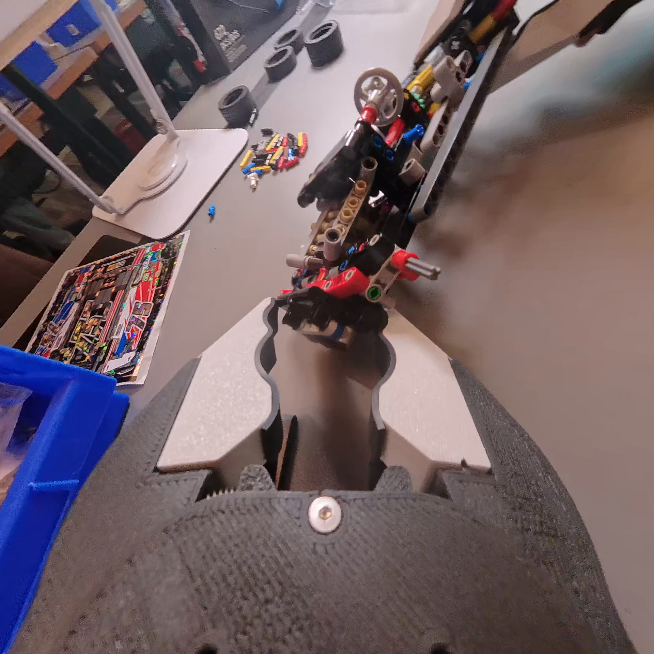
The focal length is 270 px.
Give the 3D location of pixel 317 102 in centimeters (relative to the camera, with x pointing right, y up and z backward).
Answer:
(-1.0, 24.5, -29.9)

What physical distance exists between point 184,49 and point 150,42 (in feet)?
5.40

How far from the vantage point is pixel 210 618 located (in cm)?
3.9

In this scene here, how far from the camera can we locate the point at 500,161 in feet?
0.60

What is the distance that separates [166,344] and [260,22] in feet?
1.67

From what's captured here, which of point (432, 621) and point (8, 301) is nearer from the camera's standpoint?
point (432, 621)

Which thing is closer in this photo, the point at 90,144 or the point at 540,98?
the point at 540,98

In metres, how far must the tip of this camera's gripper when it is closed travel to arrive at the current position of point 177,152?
0.35

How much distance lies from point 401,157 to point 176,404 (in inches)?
5.28

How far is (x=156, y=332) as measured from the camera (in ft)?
0.78

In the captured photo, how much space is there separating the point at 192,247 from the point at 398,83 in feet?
0.74

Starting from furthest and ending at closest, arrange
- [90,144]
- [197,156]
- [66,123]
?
[90,144], [66,123], [197,156]

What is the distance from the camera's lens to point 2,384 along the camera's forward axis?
0.630 feet

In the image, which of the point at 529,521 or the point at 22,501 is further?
the point at 22,501

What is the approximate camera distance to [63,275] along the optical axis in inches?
13.72

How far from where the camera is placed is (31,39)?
21.5cm

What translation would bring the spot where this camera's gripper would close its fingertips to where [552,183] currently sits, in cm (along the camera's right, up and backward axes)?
(13.5, 7.2, -1.2)

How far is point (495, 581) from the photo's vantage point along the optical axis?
43 millimetres

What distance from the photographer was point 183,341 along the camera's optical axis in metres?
0.22

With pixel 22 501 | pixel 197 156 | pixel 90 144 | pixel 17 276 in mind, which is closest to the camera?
pixel 22 501

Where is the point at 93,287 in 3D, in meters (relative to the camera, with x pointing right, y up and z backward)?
(-0.261, 0.044, -0.307)

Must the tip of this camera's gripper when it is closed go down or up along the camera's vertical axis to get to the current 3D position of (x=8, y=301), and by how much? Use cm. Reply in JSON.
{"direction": "up", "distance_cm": 3.8}

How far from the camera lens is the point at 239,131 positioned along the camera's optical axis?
327 mm

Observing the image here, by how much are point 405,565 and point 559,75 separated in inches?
12.05

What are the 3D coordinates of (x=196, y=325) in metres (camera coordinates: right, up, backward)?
(-0.107, 0.001, -0.224)

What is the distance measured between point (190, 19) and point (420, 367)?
0.56 metres

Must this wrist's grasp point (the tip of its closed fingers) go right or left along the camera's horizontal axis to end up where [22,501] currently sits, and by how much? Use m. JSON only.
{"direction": "left", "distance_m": 0.158}
